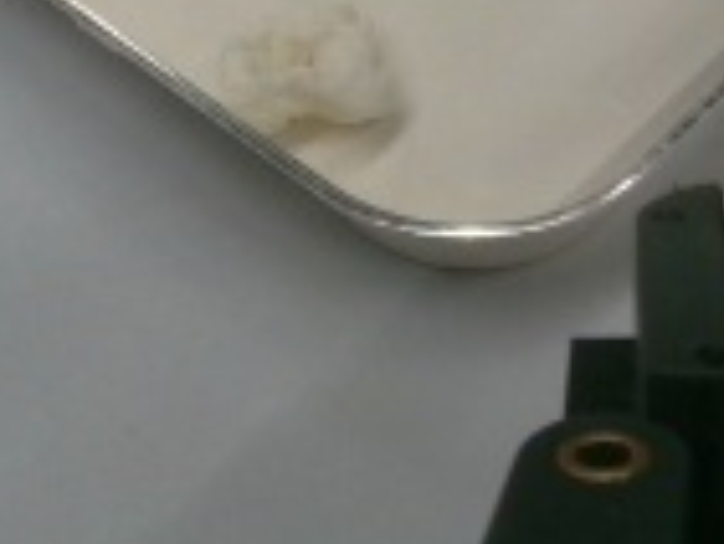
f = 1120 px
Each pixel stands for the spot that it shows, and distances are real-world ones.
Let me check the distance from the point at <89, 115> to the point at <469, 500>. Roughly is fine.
Approximately 9 centimeters.

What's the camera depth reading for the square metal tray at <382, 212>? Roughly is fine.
Approximately 15 centimeters.

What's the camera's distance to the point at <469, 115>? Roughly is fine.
Approximately 18 centimeters.

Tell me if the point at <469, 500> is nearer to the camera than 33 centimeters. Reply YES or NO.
YES.

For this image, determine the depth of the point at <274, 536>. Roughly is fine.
Approximately 15 centimeters.

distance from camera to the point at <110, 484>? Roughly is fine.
Approximately 15 centimeters.

